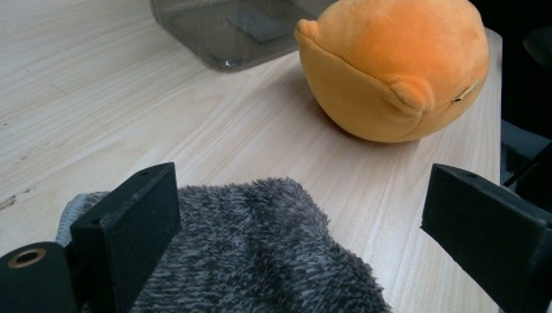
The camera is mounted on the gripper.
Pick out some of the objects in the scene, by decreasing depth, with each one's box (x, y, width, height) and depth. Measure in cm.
- transparent plastic container: [150, 0, 185, 72]; 23.1 cm
- orange plush toy: [296, 0, 194, 142]; 17.0 cm
- gray fluffy cloth: [57, 179, 334, 134]; 13.5 cm

